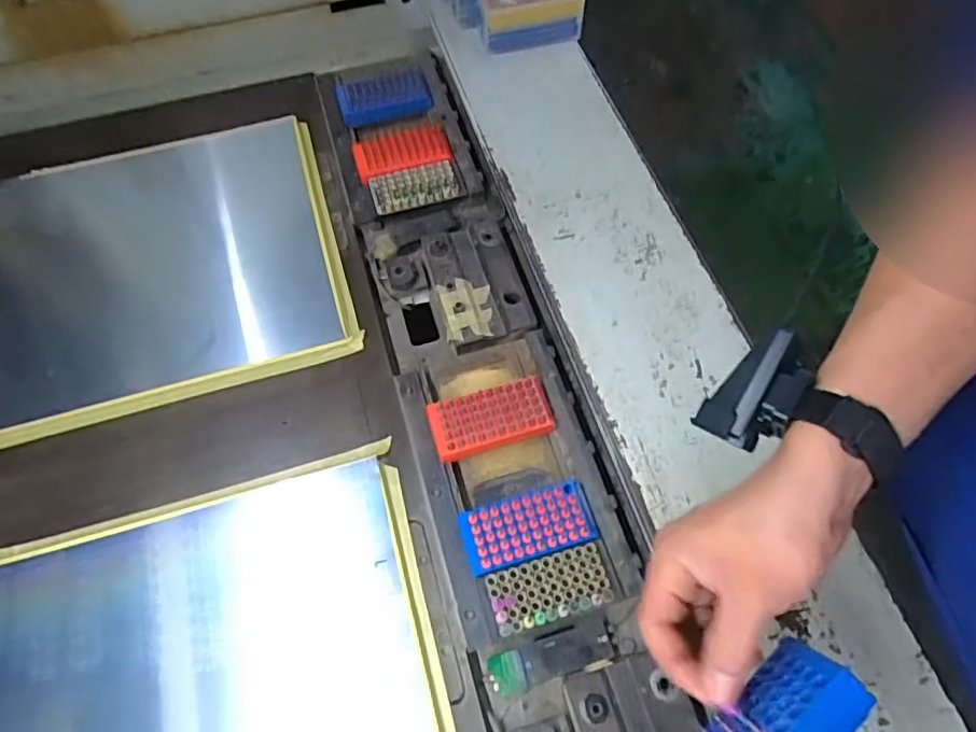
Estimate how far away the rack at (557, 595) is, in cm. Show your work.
Opposite edges: (491, 607), (606, 569)
Real size ≈ 10.3 cm
Size in the image = √((606 − 491)² + (607 − 569)²) = 121 px
Focal length ≈ 620 px
Distance from the camera = focal length × real size / size in the image = 620 × 10.3 / 121 = 52.8 cm
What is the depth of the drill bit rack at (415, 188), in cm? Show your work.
Opposite edges: (372, 198), (457, 177)
Real size ≈ 10.3 cm
Size in the image = √((457 − 372)² + (198 − 177)²) = 88 px
Distance from the camera = focal length × real size / size in the image = 620 × 10.3 / 88 = 72.6 cm
